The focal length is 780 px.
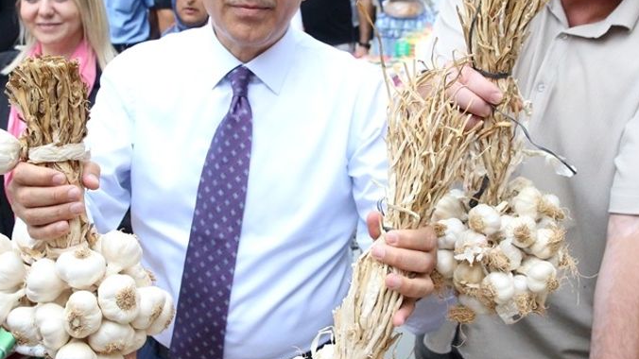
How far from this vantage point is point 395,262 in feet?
4.25

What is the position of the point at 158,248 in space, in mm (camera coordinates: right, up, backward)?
(-368, -160, -1830)

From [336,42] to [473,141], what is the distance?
14.9 ft

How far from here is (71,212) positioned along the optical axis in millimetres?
1371

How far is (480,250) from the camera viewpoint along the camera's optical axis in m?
1.35

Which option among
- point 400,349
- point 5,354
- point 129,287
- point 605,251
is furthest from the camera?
point 400,349

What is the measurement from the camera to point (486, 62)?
1.43 m

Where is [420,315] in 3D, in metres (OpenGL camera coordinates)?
(0.21, -0.28, -1.59)

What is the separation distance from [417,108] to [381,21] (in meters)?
5.93

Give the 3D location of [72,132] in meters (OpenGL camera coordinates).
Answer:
(-0.43, 0.08, -1.41)

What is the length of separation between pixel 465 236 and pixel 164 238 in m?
0.76

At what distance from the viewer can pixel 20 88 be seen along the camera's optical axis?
4.42 feet

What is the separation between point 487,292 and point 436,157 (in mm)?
254

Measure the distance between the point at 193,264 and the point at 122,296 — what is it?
470mm

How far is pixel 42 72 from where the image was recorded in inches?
52.2

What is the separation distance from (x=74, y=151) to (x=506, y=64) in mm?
790

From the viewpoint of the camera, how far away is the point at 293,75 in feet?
5.92

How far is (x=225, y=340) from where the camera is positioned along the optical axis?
1764 millimetres

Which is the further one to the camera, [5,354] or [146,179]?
[5,354]

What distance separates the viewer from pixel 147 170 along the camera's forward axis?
179 centimetres

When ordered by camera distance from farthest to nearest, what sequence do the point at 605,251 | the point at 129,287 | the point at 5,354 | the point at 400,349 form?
the point at 400,349, the point at 5,354, the point at 605,251, the point at 129,287

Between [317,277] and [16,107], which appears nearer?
[16,107]

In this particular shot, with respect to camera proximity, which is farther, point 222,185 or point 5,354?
point 5,354
